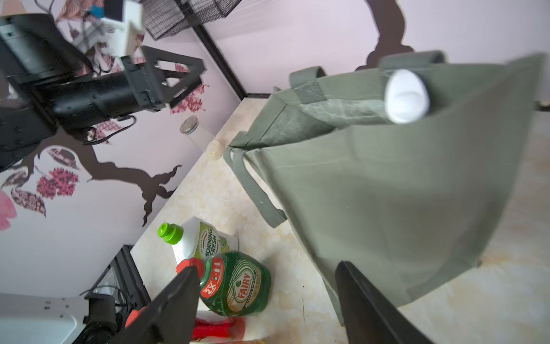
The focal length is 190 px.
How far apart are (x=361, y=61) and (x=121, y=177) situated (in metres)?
0.802

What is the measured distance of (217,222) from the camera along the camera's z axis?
1.782ft

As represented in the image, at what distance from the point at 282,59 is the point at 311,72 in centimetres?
45.4

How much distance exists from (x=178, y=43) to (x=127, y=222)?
618mm

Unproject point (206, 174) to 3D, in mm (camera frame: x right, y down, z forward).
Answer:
(-219, 29, 688)

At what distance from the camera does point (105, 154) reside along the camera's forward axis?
60.2 centimetres

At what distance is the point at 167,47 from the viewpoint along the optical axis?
2.120ft

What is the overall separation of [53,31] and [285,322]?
0.520 m

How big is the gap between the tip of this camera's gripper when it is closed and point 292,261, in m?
0.330

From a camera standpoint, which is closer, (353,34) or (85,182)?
(353,34)

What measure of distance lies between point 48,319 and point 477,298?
65.8 centimetres

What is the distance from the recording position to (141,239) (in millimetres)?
669

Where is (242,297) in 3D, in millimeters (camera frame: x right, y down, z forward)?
(-43, 208, 324)

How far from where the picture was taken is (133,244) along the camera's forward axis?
724 mm

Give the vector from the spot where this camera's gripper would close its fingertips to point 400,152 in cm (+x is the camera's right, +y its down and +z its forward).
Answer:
(8.8, -5.9, 3.3)

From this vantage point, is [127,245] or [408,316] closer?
[408,316]

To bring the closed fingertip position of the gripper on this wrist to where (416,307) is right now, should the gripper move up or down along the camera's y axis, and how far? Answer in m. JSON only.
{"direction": "down", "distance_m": 0.142}

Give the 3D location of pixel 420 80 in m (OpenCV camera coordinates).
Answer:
(0.102, -0.053, 0.129)

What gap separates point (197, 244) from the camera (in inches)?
14.11

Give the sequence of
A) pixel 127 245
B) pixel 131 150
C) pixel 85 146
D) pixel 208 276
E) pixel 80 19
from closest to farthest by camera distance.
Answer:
pixel 208 276, pixel 80 19, pixel 85 146, pixel 131 150, pixel 127 245

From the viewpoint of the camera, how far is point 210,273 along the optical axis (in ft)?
0.887

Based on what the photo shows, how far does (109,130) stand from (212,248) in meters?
0.499

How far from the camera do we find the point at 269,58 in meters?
0.648

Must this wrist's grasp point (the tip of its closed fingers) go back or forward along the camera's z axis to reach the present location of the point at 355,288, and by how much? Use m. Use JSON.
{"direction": "back", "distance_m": 0.020}

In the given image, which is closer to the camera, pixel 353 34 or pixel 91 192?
pixel 353 34

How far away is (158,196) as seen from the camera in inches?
29.36

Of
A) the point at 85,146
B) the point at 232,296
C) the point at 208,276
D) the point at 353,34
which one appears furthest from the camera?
the point at 85,146
